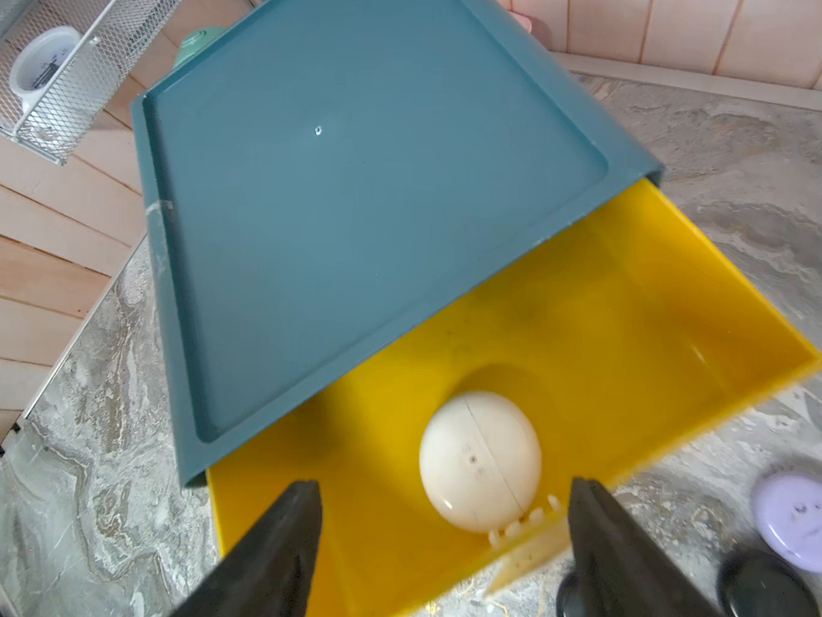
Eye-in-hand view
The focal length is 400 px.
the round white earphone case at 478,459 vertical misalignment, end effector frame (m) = down: 0.03
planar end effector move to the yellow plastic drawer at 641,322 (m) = right: 0.07 and up: 0.00
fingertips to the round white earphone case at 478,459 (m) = 0.05
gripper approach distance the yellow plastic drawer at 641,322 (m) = 0.07
